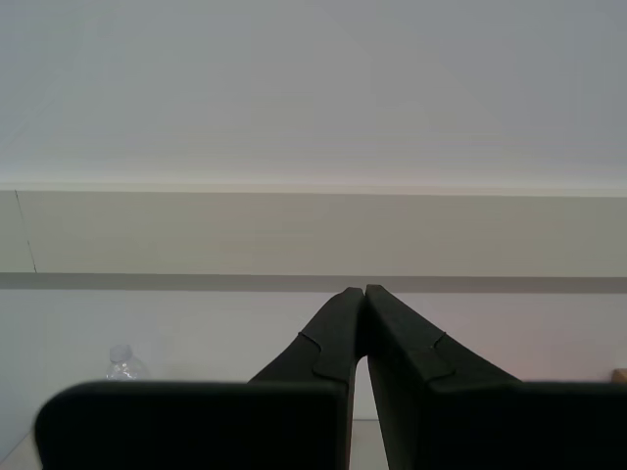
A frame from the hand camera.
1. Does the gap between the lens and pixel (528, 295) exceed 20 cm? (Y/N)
Y.
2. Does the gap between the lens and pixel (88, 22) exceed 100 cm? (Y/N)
N.
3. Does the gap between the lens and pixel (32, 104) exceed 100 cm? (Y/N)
N.
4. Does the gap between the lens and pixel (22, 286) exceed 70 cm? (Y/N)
N.
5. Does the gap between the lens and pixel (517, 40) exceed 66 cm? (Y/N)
N.
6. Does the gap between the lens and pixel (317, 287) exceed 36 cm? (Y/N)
Y.
